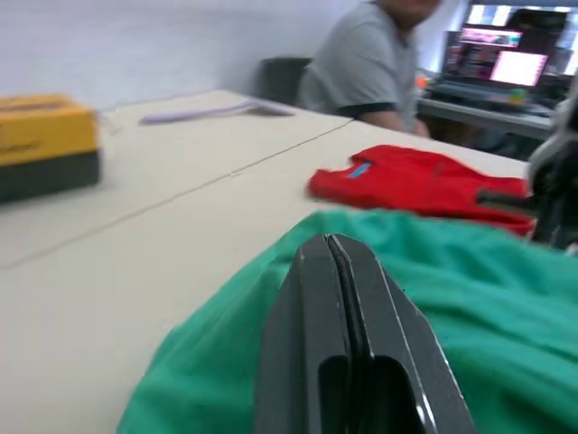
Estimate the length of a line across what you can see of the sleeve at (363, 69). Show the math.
Real size ~ 15.2 cm
Edges: (334, 73), (392, 67)
Size in the image = sqrt((392 - 334)**2 + (73 - 67)**2) = 58 px
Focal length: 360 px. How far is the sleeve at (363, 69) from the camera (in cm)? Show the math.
Depth = focal length * real size / size in the image = 360 * 15.2 / 58 = 94.3 cm
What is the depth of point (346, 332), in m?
0.062
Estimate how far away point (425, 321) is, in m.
0.065
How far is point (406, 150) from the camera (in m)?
0.573
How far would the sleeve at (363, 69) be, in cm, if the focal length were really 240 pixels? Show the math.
Depth = focal length * real size / size in the image = 240 * 15.2 / 58 = 62.9 cm
